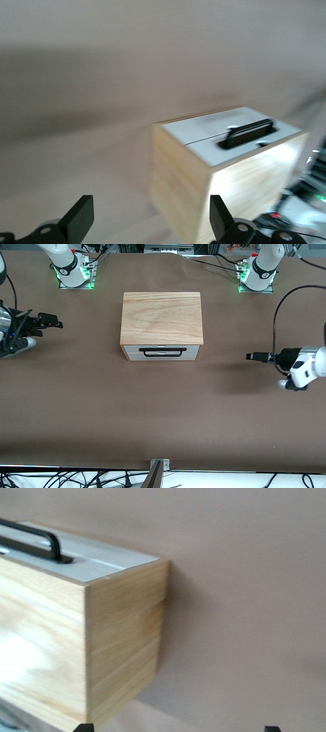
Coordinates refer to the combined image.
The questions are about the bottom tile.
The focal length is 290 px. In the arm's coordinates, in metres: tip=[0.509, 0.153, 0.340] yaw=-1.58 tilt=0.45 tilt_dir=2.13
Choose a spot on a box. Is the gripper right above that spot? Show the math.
Box: pixel (51, 634)
Where the gripper would land: (271, 594)
Offset right in the picture ≈ -0.254 m
Offset up in the picture ≈ -0.023 m
Picture right, in the arm's axes = (cos(yaw), sin(yaw)) = (cos(-1.58), sin(-1.58)) = (-0.009, -1.000)
Picture up, in the arm's axes = (-sin(yaw), cos(yaw)) = (1.000, -0.009)
Move = offset right × picture right + offset up × picture up = -0.254 × (-0.009, -1.000) + (-0.023) × (1.000, -0.009) = (-0.021, 0.254) m
Goal = tip + move = (0.509, 0.153) + (-0.021, 0.254) = (0.488, 0.407) m
Length of the move = √((-0.021)² + 0.254²) = 0.255 m
Lined up (within 0.02 m)? 0.255 ≥ 0.02, so no
